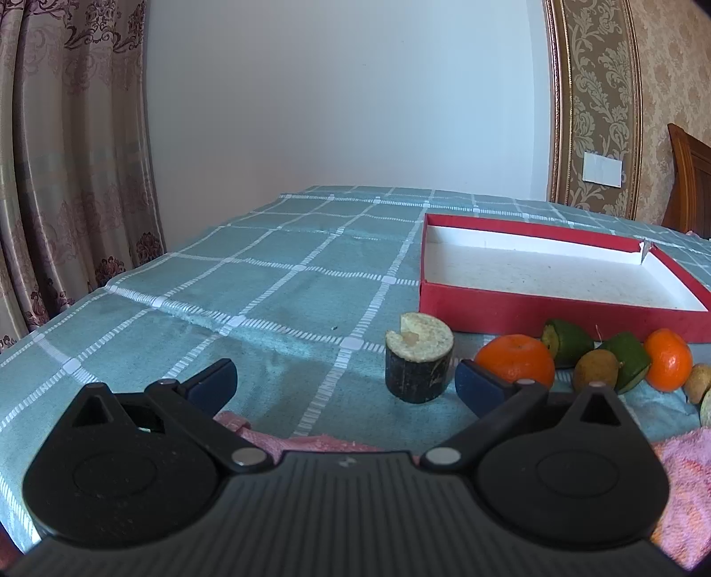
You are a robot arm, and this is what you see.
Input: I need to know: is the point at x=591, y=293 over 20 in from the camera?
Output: No
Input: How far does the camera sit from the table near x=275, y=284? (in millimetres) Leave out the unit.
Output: 291
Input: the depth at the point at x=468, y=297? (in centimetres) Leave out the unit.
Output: 20
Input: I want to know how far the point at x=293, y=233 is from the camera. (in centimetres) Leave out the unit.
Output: 42
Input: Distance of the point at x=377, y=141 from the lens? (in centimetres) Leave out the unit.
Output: 86
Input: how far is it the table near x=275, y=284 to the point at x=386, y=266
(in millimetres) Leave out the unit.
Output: 110
